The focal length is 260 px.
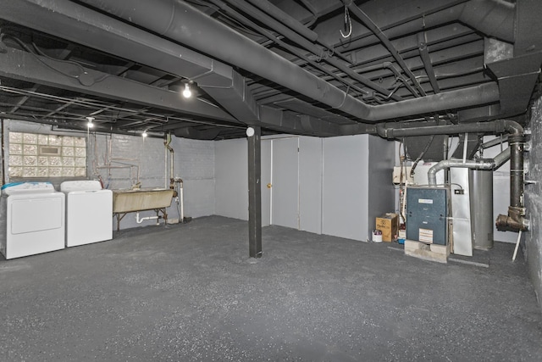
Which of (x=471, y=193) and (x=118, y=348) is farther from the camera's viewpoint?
(x=471, y=193)

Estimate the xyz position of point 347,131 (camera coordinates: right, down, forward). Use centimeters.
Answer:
(144, -92, 496)

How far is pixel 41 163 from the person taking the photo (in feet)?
16.2

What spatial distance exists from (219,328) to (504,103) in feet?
11.3

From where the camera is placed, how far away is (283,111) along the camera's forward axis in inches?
161

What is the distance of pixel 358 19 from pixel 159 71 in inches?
76.7

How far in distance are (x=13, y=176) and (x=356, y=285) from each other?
233 inches

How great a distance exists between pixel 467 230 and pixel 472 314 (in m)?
2.21

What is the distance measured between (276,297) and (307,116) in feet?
9.40

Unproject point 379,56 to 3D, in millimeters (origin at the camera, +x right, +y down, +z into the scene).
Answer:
(952, -1090, 2309)

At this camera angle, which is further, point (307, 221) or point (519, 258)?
point (307, 221)

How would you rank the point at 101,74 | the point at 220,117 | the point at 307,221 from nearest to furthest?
the point at 101,74
the point at 220,117
the point at 307,221

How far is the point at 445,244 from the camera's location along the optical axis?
387 centimetres

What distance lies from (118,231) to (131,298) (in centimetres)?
343

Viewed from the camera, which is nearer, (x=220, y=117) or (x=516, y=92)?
(x=516, y=92)

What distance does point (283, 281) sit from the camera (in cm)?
314

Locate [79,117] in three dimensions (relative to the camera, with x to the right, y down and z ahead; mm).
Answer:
(-3346, -1108, 4602)

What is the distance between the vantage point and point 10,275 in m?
3.31

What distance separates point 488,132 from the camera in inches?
165

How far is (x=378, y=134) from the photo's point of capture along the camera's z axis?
4.76 metres

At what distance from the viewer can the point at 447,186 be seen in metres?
4.22

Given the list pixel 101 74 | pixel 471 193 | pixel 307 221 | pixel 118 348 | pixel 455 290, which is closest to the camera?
pixel 118 348

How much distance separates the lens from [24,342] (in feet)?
6.69
